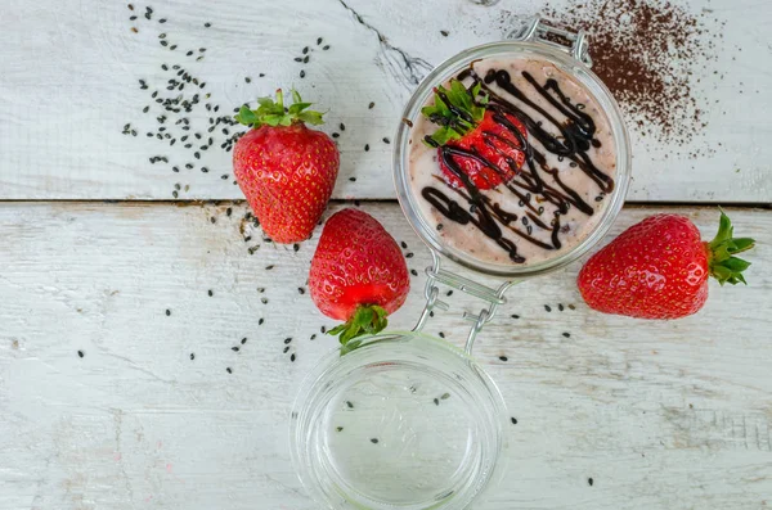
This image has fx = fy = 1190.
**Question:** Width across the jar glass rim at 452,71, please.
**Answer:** 8.7cm.

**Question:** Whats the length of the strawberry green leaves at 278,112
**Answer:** 3.2cm.

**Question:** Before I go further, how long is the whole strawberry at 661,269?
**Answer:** 6.6cm.

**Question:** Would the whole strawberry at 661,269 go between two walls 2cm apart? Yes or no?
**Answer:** No.

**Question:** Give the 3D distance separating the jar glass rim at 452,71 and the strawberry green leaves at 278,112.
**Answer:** 6.5cm.

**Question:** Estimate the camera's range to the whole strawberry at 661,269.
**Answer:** 43.1cm.

